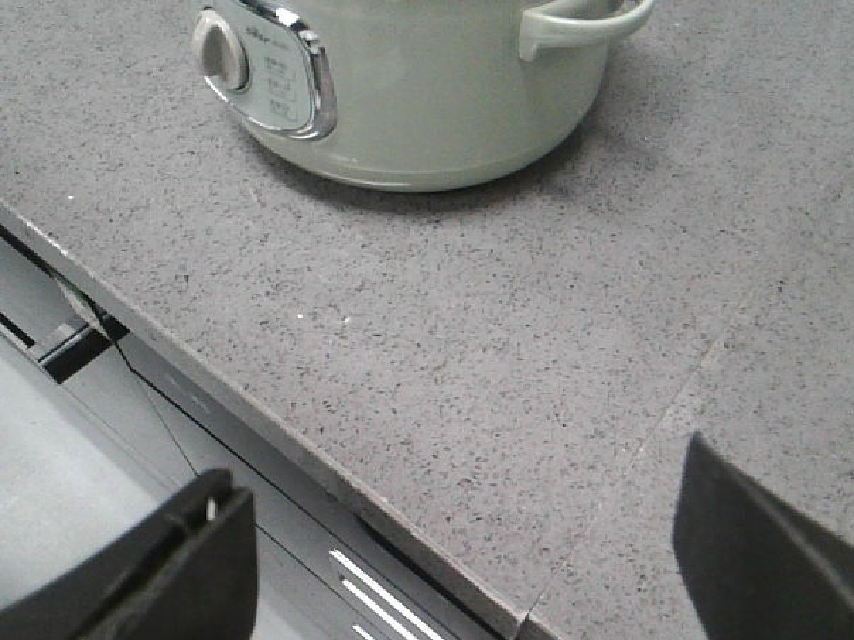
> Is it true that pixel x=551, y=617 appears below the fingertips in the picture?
yes
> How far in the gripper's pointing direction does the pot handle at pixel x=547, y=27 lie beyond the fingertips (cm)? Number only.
24.2
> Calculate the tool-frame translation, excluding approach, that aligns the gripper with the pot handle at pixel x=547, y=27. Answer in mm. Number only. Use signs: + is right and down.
(+40, -85)
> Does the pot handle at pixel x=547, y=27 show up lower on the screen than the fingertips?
no
